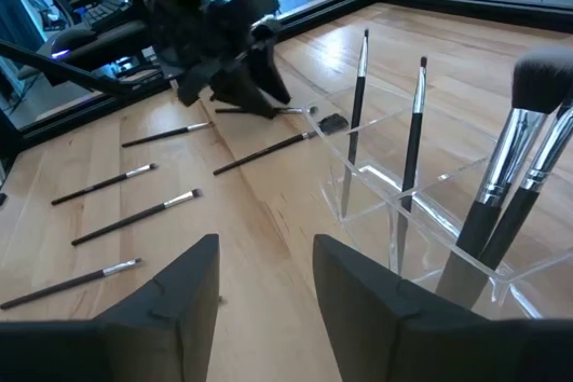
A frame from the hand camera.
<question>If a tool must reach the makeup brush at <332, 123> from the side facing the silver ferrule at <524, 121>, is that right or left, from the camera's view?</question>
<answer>Right</answer>
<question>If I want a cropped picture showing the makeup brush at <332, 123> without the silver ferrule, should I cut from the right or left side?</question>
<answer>Right</answer>
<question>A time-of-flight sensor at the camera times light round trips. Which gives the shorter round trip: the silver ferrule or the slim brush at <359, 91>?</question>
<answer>The silver ferrule</answer>
